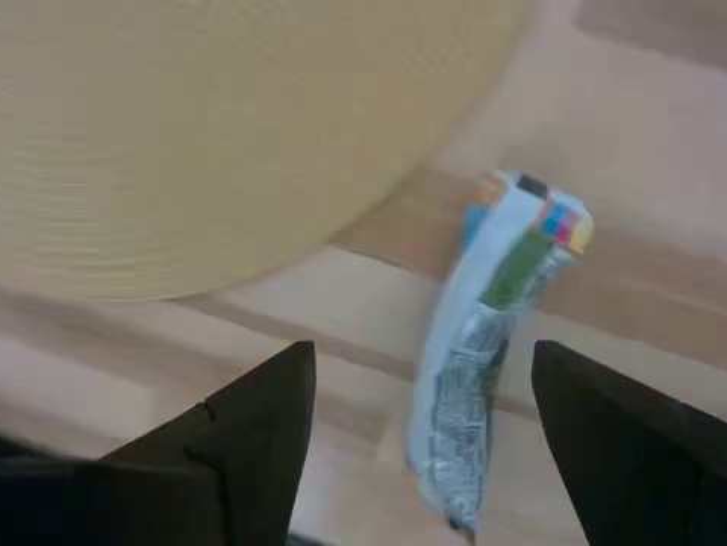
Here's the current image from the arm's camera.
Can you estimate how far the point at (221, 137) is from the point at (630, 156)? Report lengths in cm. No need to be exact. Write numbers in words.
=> Fourteen centimetres.
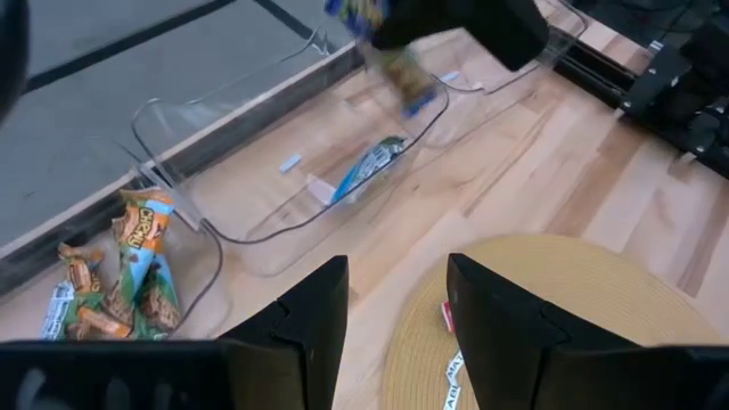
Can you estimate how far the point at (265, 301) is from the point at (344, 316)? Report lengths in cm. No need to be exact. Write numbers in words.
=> Twenty-seven centimetres.
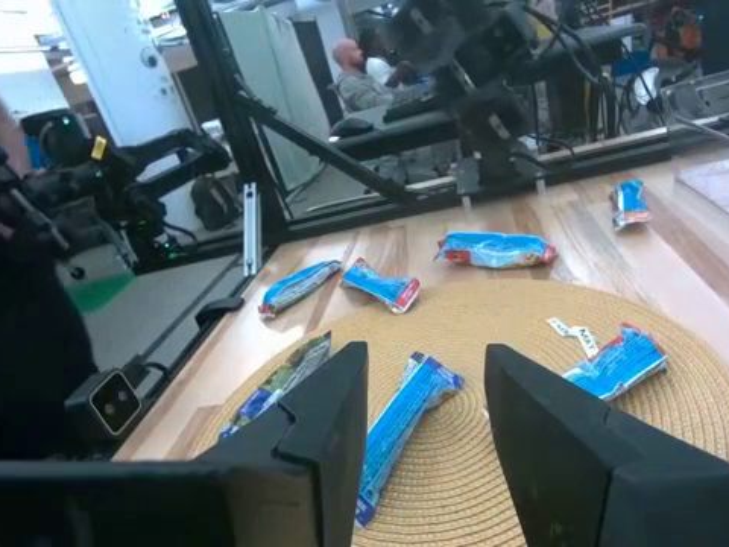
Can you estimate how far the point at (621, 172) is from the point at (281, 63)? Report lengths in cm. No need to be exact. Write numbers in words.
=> Four hundred thirty-four centimetres.
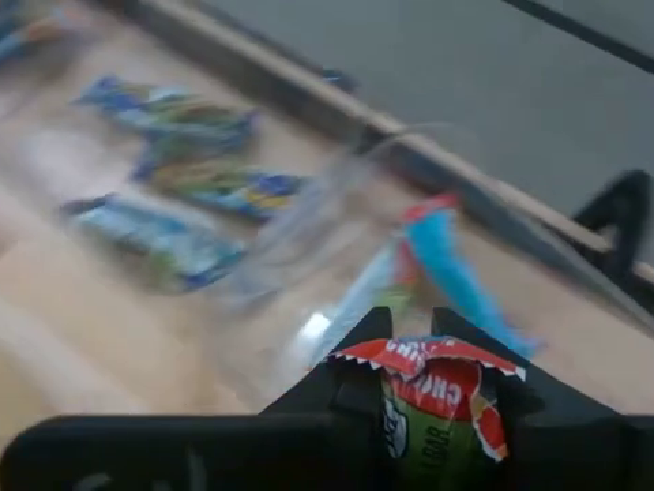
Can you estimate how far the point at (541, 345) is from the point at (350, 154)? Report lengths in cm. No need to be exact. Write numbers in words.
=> Twenty centimetres.
